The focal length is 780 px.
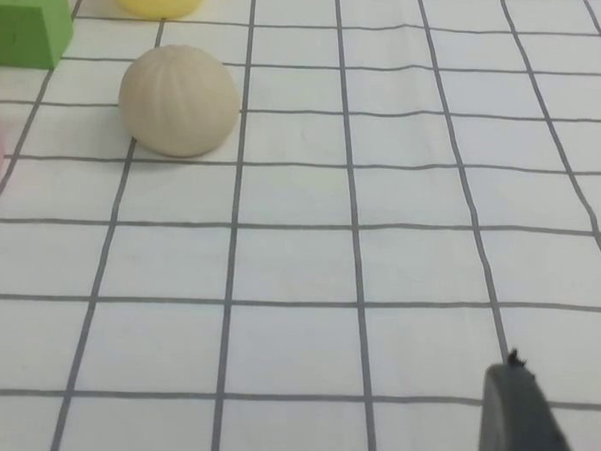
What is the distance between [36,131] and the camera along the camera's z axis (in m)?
0.351

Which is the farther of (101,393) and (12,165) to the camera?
(12,165)

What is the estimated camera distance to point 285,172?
1.098 feet

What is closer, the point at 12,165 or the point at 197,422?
the point at 197,422

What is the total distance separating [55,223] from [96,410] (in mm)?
91

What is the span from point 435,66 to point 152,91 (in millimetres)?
156

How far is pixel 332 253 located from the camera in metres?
0.300

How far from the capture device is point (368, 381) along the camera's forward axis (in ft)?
0.842

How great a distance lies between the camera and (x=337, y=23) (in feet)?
1.414

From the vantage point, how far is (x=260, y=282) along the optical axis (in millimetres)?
288

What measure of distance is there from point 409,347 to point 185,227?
10.1cm

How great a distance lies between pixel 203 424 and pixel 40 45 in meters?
0.223

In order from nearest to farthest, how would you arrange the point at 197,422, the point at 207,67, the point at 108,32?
the point at 197,422 → the point at 207,67 → the point at 108,32

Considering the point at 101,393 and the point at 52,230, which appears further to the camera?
the point at 52,230

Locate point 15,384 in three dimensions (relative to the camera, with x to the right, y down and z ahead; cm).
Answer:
(-9.2, 5.1, 25.2)

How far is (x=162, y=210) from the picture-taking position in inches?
12.42

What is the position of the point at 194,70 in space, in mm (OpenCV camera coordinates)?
(-44, -64, 325)

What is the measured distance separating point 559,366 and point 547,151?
0.399 ft

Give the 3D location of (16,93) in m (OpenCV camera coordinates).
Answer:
(-0.135, -0.063, 0.371)

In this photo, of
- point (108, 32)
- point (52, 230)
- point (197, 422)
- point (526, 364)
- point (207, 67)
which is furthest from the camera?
point (108, 32)

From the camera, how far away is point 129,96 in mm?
325

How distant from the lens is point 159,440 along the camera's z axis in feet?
0.782

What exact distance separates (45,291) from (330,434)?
11.6 centimetres
